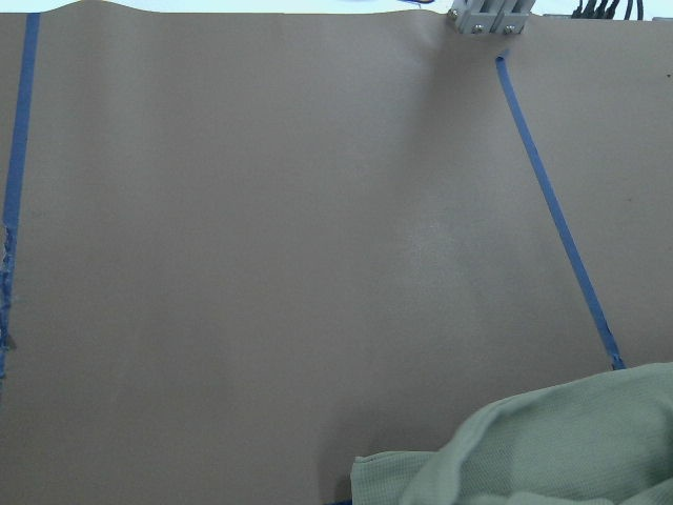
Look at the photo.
Out of pixel (x=146, y=159) and pixel (x=231, y=19), which one is the farther away?
pixel (x=231, y=19)
Out of pixel (x=365, y=99) and pixel (x=429, y=367), which one is the farther away?
pixel (x=365, y=99)
Judging from the image, how far is pixel (x=278, y=412) from pixel (x=82, y=464), in millimeters? Just the number.
111
From where this photo was taken, how far away is pixel (x=14, y=478), in millimeters? Just the number.
263
